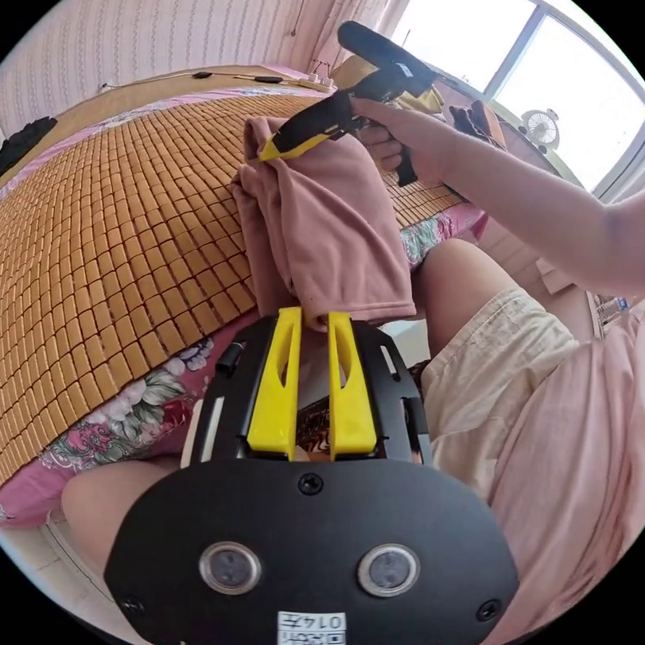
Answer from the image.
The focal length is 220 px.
1. What's farther from the viewpoint: pixel <263, 489> or pixel <391, 188>?
Pixel <391, 188>.
2. Which of pixel <174, 423> and pixel <472, 341> is at the front, depth-wise?
Pixel <174, 423>.
3. Please determine how far apart pixel <472, 341> and pixel <263, 489> are.
33.0 cm.
4. Camera-to-pixel <144, 463> range?
21.7 cm.
5. What depth does the camera see pixel <437, 315> at?
39.3 cm.
6. Less than 47 cm between the lens and pixel <446, 357>? Return a boolean.
True
7. I need the actual distance from pixel <144, 463> to pixel <437, 315>, not the on-screen one.
53.6 cm.
